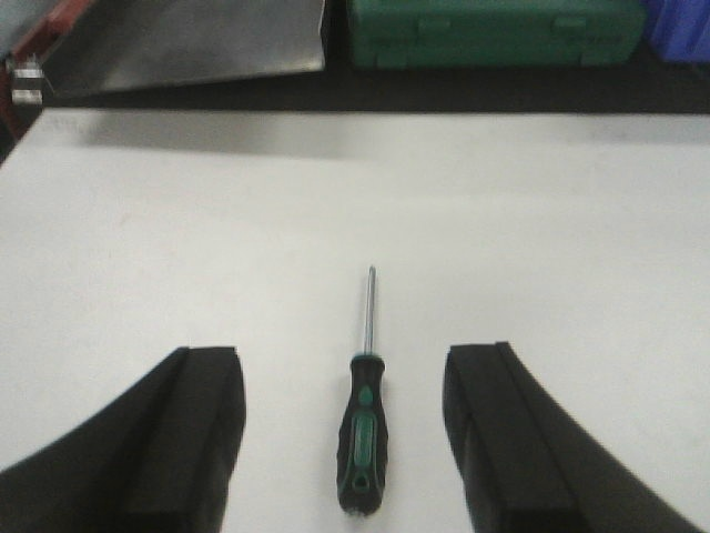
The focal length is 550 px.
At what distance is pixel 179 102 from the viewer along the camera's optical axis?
672 mm

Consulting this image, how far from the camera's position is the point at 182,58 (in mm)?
623

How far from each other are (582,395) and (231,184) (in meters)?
0.376

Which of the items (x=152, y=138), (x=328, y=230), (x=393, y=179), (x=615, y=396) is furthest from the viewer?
(x=152, y=138)

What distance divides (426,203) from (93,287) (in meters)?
0.315

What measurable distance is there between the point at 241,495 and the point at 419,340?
0.172m

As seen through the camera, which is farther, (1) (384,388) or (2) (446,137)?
(2) (446,137)

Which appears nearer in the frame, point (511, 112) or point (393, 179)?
point (393, 179)

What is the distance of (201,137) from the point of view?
0.630 meters

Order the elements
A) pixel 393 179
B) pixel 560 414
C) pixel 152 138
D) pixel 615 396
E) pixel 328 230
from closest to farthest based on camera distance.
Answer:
pixel 560 414 → pixel 615 396 → pixel 328 230 → pixel 393 179 → pixel 152 138

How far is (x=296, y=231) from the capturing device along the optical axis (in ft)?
1.703

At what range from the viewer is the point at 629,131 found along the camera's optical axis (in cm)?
64.1

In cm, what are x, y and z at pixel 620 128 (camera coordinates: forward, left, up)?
(64.7, -32.4, 13.4)

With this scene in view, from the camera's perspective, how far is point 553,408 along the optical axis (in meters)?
0.088

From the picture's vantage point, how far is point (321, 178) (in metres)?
0.577

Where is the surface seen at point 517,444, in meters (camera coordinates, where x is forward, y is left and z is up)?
(0.080, -0.025, -0.029)

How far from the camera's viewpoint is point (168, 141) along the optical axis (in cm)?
62.4

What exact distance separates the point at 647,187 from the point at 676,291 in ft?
0.466

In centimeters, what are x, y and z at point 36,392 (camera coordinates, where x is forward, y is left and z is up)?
(40.0, 22.2, -10.8)

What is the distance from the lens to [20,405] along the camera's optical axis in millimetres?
393

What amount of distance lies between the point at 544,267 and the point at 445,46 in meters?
0.301

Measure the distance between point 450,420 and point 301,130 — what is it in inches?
22.35

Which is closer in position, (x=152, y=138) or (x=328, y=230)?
(x=328, y=230)
